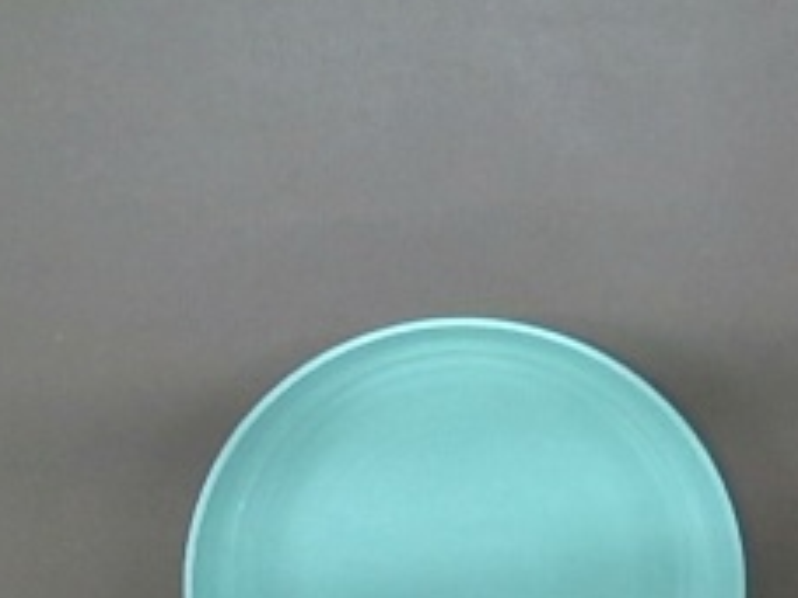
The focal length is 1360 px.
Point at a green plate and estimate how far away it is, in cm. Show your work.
Position in the image: (467, 557)
Opposite edges: (187, 587), (743, 587)
Size in the image = 743 - 187 = 556 px
Actual size ~ 19.7 cm
Depth = focal length * actual size / size in the image = 1360 * 19.7 / 556 = 48.2 cm
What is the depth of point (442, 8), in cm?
47.1
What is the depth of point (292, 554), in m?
0.498
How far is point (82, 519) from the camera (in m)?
0.498
